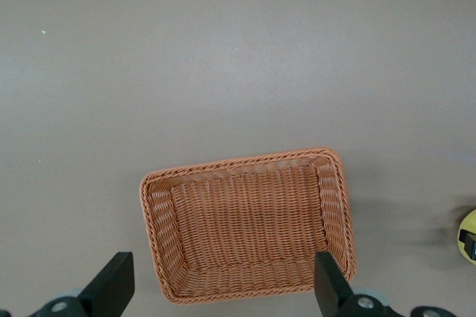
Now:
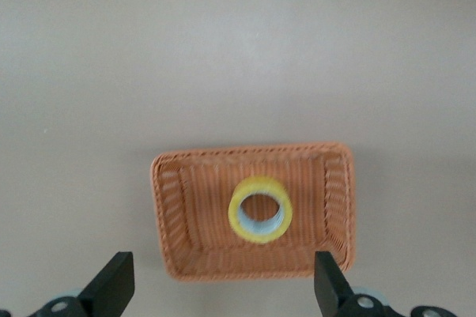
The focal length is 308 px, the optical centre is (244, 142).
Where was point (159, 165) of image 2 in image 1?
[148, 185]
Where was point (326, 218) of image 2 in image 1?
[323, 228]
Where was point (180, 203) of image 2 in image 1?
[174, 223]
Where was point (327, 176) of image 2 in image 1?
[320, 184]
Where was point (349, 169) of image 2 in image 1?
[339, 174]
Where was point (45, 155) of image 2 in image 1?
[40, 185]
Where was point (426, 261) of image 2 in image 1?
[436, 266]
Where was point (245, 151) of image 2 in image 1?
[232, 163]
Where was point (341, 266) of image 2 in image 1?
[342, 273]
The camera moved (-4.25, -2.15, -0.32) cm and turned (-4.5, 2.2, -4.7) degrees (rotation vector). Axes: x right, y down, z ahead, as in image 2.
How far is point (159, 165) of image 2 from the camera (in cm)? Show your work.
Same point in image 1: (148, 185)
Lens distortion: small
With the camera's turn undone = (148, 185) rotated by (4.5, -2.2, 4.7) degrees = (133, 152)
Shift in x = 133 − 159 = -26 px
Pixels from centre = 133 − 244 = -111 px
Depth = (focal length × move right − pixels from centre × move ahead) / shift = (308 × (-4.25) − (-111) × (-0.32)) / (-26) = (-1309 − 35.52) / (-26) = -1344.52 / (-26) = 51.7 cm
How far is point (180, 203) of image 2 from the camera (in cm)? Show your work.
Same point in image 1: (174, 223)
Lens distortion: small
With the camera's turn undone = (174, 223) rotated by (4.5, -2.2, 4.7) degrees = (157, 192)
Shift in x = 157 − 180 = -23 px
Pixels from centre = 157 − 244 = -87 px
Depth = (focal length × move right − pixels from centre × move ahead) / shift = (308 × (-4.25) − (-87) × (-0.32)) / (-23) = (-1309 − 27.84) / (-23) = -1336.84 / (-23) = 58.1 cm
